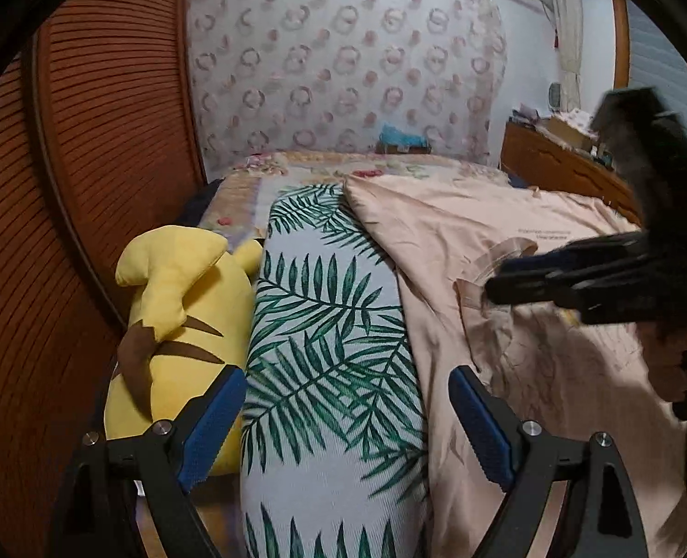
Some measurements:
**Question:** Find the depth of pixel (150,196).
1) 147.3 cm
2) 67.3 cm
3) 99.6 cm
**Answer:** 2

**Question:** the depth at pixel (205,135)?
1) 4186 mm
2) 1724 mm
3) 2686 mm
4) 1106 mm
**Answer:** 2

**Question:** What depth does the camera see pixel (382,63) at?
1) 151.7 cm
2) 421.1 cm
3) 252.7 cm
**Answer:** 1

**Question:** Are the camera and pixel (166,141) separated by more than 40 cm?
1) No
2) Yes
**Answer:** 2

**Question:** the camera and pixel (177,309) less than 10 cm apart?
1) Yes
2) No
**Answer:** 2

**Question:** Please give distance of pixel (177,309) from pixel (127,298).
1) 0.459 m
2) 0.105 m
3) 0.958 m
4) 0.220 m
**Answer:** 1

